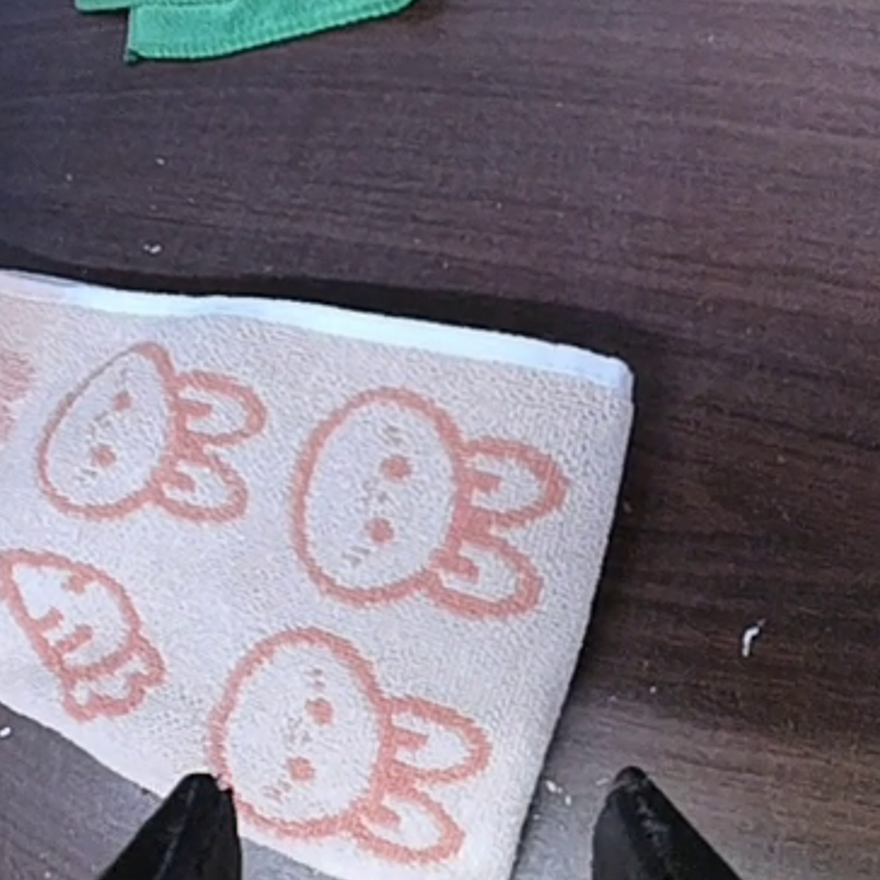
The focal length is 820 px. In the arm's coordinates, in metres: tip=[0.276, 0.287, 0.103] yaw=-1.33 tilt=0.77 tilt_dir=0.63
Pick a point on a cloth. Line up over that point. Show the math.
Cloth: pixel (276, 547)
Where the gripper would land: (537, 728)
Error right in the picture ~ -0.061 m
Error up in the picture ~ 0.042 m
Picture right, in the arm's axes = (cos(yaw), sin(yaw)) = (cos(-1.33), sin(-1.33)) = (0.238, -0.971)
Picture up, in the arm's axes = (-sin(yaw), cos(yaw)) = (0.971, 0.238)
Move = error right * picture right + error up * picture up = -0.061 * (0.238, -0.971) + 0.042 * (0.971, 0.238) = (0.026, 0.069) m
Goal = tip + move = (0.276, 0.287) + (0.026, 0.069) = (0.302, 0.356) m
Length of the move = sqrt(0.026**2 + 0.069**2) = 0.074 m
Already lined up (within 0.02 m)? 0.074 >= 0.02, so no
